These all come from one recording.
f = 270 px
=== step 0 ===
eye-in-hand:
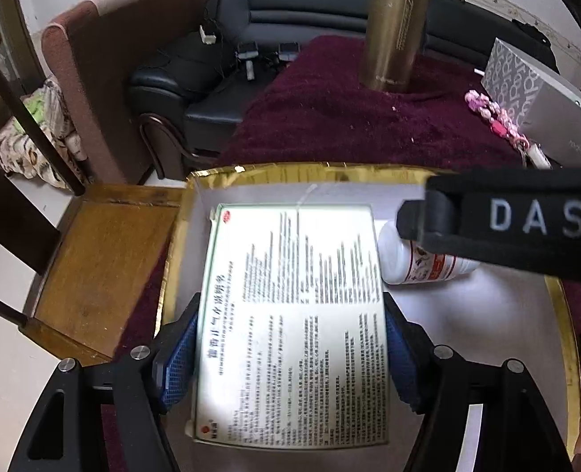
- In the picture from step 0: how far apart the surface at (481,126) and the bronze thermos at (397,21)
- Just about 16.3 cm.
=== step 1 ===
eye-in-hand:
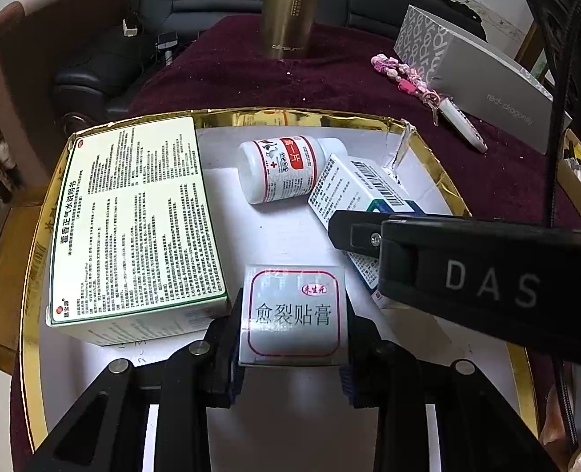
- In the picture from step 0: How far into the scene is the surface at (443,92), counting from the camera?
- Close to 29.4 cm.
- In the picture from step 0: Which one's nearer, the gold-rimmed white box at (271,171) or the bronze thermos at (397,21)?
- Looks like the gold-rimmed white box.
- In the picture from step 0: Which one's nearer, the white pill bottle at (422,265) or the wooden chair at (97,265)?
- The white pill bottle is nearer.
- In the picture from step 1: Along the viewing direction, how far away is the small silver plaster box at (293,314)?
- That's 7.6 cm.
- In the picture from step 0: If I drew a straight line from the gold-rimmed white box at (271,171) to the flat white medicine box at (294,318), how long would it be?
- About 8.1 cm apart.
